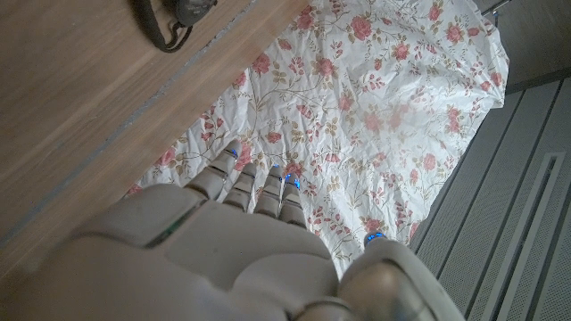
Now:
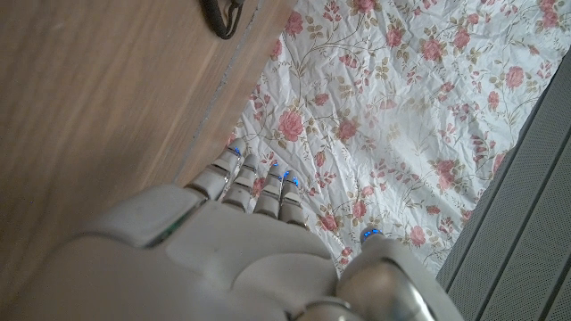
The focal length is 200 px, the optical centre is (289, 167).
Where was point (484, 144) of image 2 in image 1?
[404, 212]
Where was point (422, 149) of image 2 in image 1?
[356, 205]
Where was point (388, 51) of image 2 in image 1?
[339, 113]
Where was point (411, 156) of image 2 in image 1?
[346, 209]
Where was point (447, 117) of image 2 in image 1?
[378, 181]
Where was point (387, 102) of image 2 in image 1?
[332, 155]
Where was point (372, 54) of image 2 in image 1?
[325, 111]
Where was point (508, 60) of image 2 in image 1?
[425, 147]
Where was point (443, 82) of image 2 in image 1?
[378, 151]
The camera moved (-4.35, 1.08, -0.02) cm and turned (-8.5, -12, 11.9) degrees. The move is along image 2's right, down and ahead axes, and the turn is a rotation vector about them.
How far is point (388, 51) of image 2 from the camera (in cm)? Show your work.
In image 1: (339, 113)
Lens distortion: small, but non-square pixels can throw off triangulation
Depth ≈ 58.8 cm
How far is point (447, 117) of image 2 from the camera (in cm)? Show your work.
In image 1: (378, 181)
Lens distortion: small
Without the rotation = (378, 181) rotated by (8.5, 12, -11.9) degrees = (433, 125)
Disparity in x = 433 − 447 = -14 px
Pixels from centre = 433 − 289 = 144 px
Depth = (focal length × move right − pixels from centre × move ahead) ÷ disparity = (200 × (-4.35) − 144 × (-0.02)) ÷ (-14) = (-870 − (-2.88)) ÷ (-14) = -867.12 ÷ (-14) = 61.9 cm
